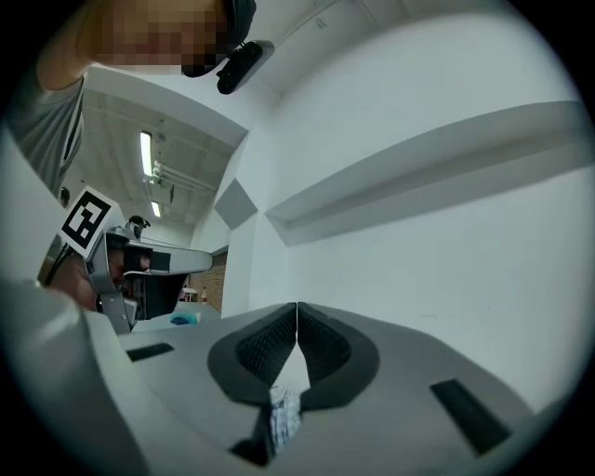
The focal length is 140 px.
extra camera distance the point at (261,178) compared to the point at (394,241) = 35 cm
extra camera distance the point at (321,148) compared to the point at (238,334) = 42 cm
extra camera distance the point at (200,281) compared to the point at (284,319) = 222 cm
dist the point at (200,281) to the point at (261,178) = 257 cm
